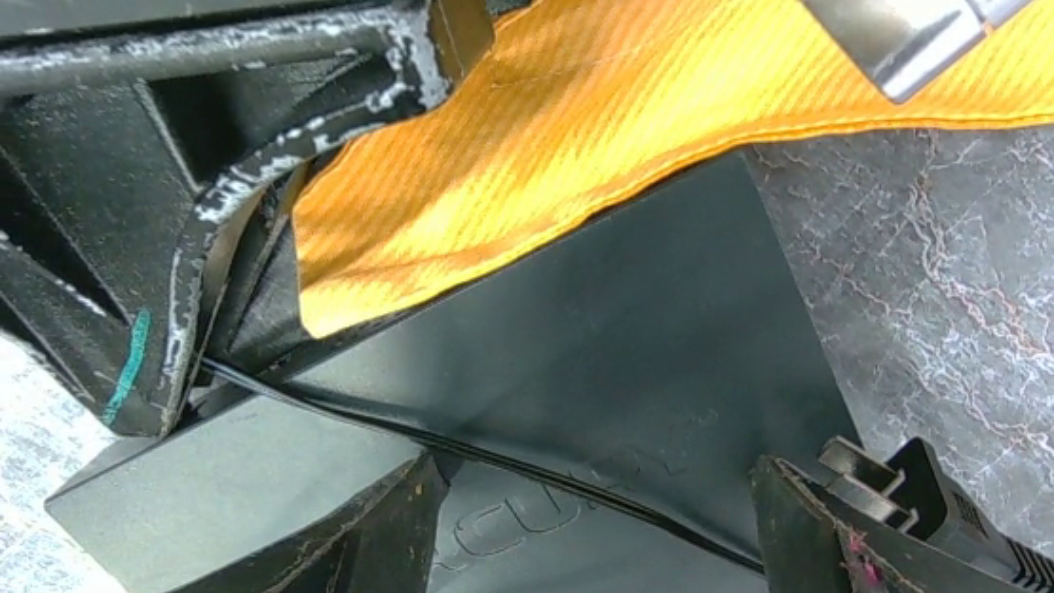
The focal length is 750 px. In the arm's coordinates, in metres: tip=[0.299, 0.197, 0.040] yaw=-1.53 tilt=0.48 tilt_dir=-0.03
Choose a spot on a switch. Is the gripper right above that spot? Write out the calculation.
Switch: pixel (589, 392)
Spot straight below the gripper: (593, 466)
Offset right in the picture ≈ 0.000 m
Offset up in the picture ≈ 0.017 m
Picture right, in the arm's axes = (cos(yaw), sin(yaw)) = (cos(-1.53), sin(-1.53)) = (0.041, -0.999)
Picture up, in the arm's axes = (-sin(yaw), cos(yaw)) = (0.999, 0.041)
Move = offset right × picture right + offset up × picture up = 0.000 × (0.041, -0.999) + 0.017 × (0.999, 0.041) = (0.017, 0.001) m
New position = tip + move = (0.299, 0.197) + (0.017, 0.001) = (0.316, 0.198) m
Length of the move = √(0.017² + 0.001²) = 0.017 m
Lined up (within 0.02 m)? 0.017 < 0.02, so yes
